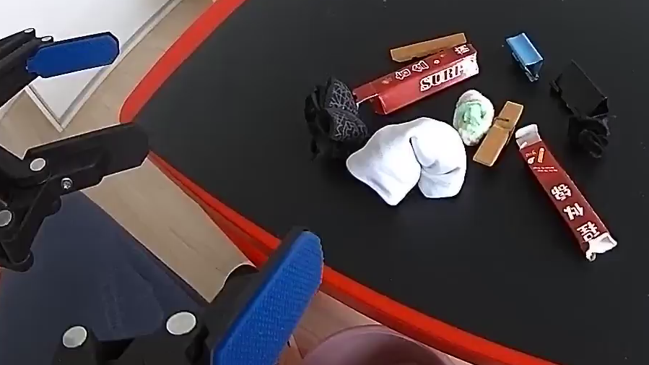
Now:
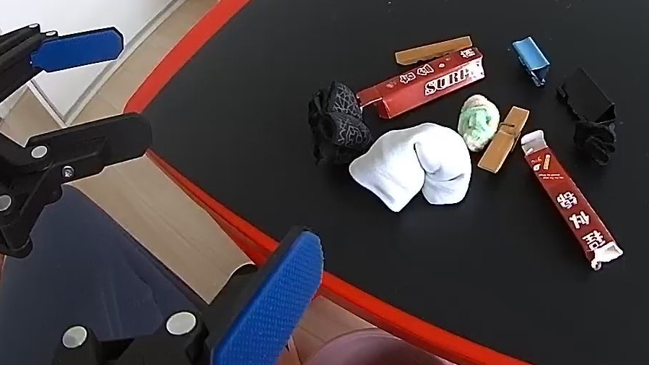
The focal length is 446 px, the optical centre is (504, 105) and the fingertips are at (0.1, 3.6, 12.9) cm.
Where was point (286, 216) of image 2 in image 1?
[283, 211]
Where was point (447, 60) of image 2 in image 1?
[441, 56]
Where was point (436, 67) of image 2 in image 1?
[431, 63]
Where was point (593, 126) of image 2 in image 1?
[586, 119]
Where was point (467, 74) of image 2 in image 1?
[461, 70]
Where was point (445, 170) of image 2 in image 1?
[440, 164]
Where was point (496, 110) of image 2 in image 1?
[490, 104]
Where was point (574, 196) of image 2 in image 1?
[568, 188]
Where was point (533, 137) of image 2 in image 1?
[527, 131]
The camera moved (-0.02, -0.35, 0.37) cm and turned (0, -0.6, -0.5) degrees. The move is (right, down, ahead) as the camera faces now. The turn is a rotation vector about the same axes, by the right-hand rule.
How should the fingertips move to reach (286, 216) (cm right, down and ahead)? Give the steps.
Same point in image 1: (283, 211)
Lens distortion: too large to triangulate
Depth by eye ≈ 25.1 cm
Right of the camera ≈ -13.8 cm
Down from the camera ≈ 7.0 cm
Offset = (right, down, depth) − fingertips = (-13.8, 7.0, 25.1) − (0.1, 3.6, 12.9) = (-13.9, 3.4, 12.2) cm
Would closing now pinch that exact spot? no
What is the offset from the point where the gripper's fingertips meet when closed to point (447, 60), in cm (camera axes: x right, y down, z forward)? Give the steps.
Same point in image 1: (441, 56)
Lens distortion: small
Corrected for the turn = (441, 56) rotated by (0, 0.6, 0.5) degrees = (446, 56)
Parallax in y = 56 − 60 = -4 px, too small to triangulate
Depth by eye ≈ 31.8 cm
Right of the camera = (x − centre x) × depth ÷ focal length = (447 − 504) × 31.8 ÷ 446 = -4.1 cm
Down from the camera = (y − centre y) × depth ÷ focal length = (60 − 105) × 31.8 ÷ 446 = -3.2 cm
Offset = (right, down, depth) − fingertips = (-4.1, -3.2, 31.8) − (0.1, 3.6, 12.9) = (-4.2, -6.8, 18.9) cm
Would closing now pinch that exact spot? no
